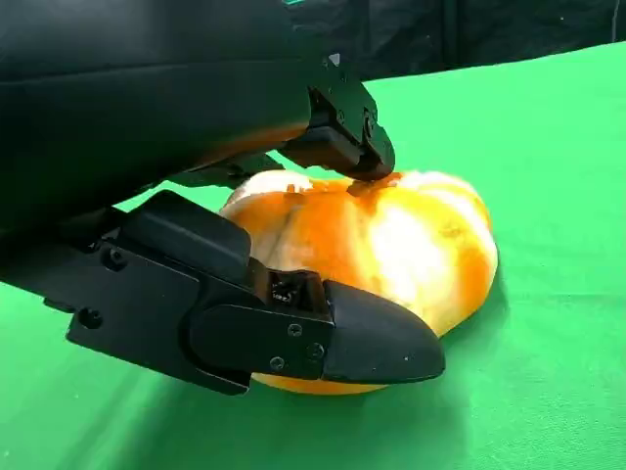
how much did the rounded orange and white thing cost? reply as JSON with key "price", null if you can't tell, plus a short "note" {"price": null, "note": "can't tell the price from a photo"}
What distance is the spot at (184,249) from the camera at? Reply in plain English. I'd estimate 75 millimetres.
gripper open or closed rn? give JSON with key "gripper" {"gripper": "open"}
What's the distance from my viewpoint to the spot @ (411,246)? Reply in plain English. About 114 millimetres.
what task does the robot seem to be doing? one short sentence It seems to be grasping a rounded orange and white object on a green surface.
